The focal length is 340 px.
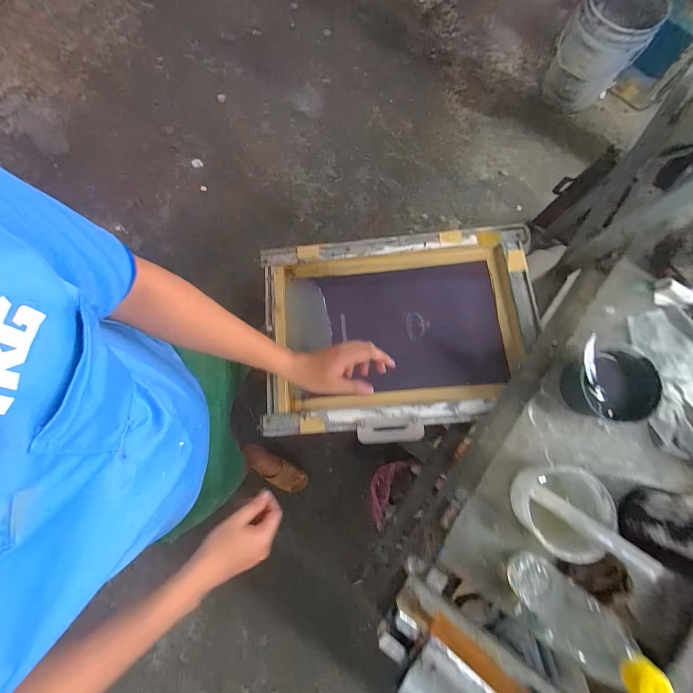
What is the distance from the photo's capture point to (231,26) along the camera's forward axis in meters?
1.63

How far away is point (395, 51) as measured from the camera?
64.01 inches

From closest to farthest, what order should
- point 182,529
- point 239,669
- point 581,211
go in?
1. point 182,529
2. point 581,211
3. point 239,669

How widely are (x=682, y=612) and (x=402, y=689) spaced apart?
0.40m

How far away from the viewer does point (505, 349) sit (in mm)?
652

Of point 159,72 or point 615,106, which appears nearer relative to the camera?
point 615,106

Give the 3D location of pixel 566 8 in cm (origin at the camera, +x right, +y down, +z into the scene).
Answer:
(93.3, -143.2, 142.9)

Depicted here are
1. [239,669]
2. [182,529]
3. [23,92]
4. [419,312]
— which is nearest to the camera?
[182,529]

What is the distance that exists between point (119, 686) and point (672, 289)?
190.4 cm

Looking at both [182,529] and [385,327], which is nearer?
[182,529]

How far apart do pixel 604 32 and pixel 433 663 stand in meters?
1.81

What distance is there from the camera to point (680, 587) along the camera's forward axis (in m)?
0.48

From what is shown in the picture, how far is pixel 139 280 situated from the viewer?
1.239 ft

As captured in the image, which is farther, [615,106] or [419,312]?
[615,106]

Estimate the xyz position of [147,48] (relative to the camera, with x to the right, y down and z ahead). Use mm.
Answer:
(-952, -1431, 1617)

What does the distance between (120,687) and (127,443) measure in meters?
1.49

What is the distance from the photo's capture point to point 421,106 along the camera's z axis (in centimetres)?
158.6

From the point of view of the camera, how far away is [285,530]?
1.25 meters

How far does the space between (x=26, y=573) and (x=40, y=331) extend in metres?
0.15

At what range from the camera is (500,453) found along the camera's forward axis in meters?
0.53

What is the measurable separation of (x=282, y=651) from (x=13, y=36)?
285.9cm

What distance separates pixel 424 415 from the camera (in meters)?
0.63

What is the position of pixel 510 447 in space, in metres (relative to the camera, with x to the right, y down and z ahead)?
(0.252, 0.155, 0.519)
